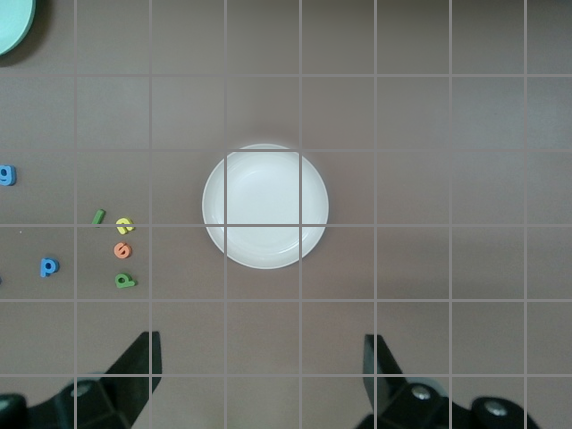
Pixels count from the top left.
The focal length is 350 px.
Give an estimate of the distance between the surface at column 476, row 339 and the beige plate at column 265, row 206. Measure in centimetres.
42.9 cm
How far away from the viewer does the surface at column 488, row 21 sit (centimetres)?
51.4 cm
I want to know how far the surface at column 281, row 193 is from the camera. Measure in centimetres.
55.7 cm
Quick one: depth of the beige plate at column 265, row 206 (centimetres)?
56.1 cm
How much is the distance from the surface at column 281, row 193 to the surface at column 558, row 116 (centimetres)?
44.7 cm
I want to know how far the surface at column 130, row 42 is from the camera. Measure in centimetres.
53.0 cm
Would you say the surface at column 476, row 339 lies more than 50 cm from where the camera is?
yes
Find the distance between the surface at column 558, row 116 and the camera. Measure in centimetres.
53.2 cm
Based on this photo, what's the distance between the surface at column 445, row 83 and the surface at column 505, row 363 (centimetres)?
48.5 cm
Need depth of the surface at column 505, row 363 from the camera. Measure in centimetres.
59.6 cm
